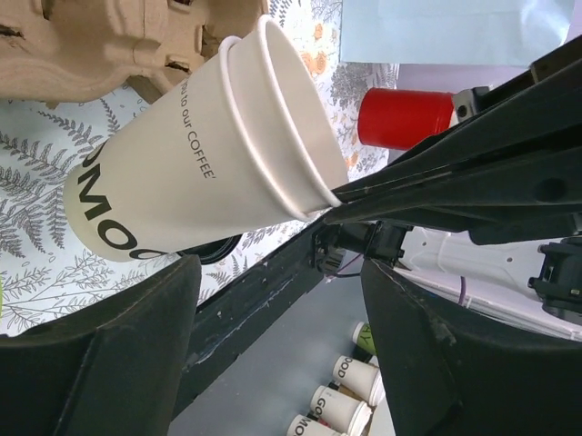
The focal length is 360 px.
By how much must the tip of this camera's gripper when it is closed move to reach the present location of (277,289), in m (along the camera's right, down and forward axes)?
(-0.008, 0.087, 0.403)

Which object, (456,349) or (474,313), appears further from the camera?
(474,313)

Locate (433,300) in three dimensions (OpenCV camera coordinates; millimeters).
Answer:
(40, 21, 96)

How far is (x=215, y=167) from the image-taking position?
13.4 cm

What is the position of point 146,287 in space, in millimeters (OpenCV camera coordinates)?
(-40, 20, 105)

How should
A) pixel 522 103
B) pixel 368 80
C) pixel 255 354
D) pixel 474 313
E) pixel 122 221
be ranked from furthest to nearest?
1. pixel 368 80
2. pixel 255 354
3. pixel 122 221
4. pixel 522 103
5. pixel 474 313

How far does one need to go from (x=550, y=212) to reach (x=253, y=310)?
1.374ft

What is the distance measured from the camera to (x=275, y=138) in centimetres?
12.3

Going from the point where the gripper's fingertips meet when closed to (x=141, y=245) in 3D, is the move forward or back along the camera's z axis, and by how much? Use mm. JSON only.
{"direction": "forward", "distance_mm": 24}

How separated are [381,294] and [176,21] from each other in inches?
9.59

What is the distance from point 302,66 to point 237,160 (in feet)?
0.27

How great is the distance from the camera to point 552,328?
676 mm

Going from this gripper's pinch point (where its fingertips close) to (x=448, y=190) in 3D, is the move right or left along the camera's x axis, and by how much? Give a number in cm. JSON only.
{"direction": "right", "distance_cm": 6.2}

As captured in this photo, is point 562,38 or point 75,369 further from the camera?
point 562,38

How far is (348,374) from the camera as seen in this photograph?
892mm

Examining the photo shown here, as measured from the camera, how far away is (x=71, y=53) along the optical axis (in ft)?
0.65

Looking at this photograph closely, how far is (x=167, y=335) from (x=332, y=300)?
27.21 inches

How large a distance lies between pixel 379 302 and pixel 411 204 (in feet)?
0.14

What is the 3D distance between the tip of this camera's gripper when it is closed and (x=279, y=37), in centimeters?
10.2

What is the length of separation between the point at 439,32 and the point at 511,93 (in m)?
0.34

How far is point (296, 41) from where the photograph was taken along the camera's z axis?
42.9 centimetres

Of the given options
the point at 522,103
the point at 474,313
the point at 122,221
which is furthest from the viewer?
the point at 122,221

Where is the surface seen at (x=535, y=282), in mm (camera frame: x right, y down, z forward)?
(303, 74, 424)

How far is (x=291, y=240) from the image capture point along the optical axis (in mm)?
554

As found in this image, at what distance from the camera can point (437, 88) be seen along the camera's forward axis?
75.7 centimetres

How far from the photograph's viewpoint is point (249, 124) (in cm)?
12.5
